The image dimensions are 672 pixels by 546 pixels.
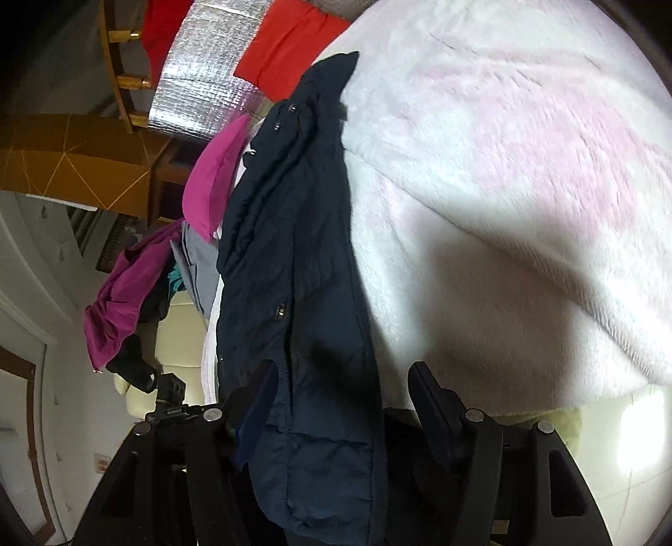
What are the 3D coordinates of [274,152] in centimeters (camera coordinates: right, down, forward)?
(-8.6, -18.6, 29.3)

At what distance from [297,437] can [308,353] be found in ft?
0.197

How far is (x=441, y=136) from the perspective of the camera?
12.5cm

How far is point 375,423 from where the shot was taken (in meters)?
0.118

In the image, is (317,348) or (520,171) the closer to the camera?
(520,171)

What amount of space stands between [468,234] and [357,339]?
7.9cm

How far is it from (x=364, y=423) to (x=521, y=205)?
13.0cm

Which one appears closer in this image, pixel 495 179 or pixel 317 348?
pixel 495 179

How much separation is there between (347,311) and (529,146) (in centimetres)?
13.3

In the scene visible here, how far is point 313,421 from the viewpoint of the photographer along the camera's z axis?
14.7 cm

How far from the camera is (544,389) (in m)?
0.077

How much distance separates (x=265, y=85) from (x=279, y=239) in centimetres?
84.0

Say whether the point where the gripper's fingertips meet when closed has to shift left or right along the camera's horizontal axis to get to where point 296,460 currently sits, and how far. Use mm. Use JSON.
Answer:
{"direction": "left", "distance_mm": 31}

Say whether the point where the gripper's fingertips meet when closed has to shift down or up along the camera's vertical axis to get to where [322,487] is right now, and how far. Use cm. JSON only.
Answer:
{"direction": "down", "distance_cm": 7.6}

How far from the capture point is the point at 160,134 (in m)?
0.858

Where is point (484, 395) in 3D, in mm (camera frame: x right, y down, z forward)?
(66, 46, 98)

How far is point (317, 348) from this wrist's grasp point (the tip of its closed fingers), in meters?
0.034

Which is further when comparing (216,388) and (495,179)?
(216,388)

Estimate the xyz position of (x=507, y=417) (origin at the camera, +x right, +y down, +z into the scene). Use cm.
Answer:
(7.5, 5.5, 8.7)

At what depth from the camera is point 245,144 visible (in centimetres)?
67.1

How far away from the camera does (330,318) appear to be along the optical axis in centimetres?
15.6

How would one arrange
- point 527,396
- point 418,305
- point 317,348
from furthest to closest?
point 317,348, point 418,305, point 527,396

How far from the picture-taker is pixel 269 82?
658 millimetres

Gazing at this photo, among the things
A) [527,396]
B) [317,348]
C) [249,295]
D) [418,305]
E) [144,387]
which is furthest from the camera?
[144,387]

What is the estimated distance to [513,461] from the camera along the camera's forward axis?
5.6 centimetres

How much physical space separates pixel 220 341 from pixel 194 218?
47.3cm

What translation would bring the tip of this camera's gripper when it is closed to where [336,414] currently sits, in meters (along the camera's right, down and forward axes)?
(-0.003, 0.031, 0.006)
